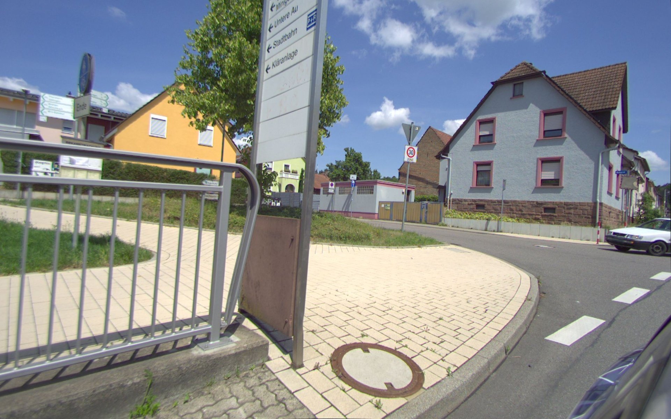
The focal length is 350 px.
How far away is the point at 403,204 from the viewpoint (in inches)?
1085

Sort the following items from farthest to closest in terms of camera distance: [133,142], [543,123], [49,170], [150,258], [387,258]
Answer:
[133,142]
[543,123]
[49,170]
[387,258]
[150,258]

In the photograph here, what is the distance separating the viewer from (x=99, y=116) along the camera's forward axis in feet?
85.4

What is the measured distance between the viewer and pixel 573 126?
1979cm

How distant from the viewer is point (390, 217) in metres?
28.6

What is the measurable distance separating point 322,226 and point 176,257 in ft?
17.2

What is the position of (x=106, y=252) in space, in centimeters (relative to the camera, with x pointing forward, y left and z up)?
(529, 343, -70)

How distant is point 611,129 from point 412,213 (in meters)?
12.9

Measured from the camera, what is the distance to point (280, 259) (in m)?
6.61

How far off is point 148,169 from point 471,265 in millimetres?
19558

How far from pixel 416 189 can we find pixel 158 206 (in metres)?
32.2

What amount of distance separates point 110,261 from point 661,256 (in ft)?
52.3

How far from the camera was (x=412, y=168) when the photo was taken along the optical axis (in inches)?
1563

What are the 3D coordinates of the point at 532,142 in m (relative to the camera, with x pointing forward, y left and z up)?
(21.30, -12.37, 3.74)

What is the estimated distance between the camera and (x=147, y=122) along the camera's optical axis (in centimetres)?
2550

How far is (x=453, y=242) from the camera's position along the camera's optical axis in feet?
41.1

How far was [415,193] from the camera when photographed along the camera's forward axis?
32.4 metres

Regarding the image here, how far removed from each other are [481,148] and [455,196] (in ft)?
11.7

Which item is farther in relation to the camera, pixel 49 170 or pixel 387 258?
pixel 49 170

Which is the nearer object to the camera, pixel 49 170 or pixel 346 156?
pixel 49 170

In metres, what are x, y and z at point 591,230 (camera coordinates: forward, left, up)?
(18.19, -13.65, -1.26)

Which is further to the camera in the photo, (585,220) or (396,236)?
(585,220)

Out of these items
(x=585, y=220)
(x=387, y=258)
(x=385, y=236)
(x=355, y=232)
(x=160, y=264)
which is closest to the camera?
(x=160, y=264)
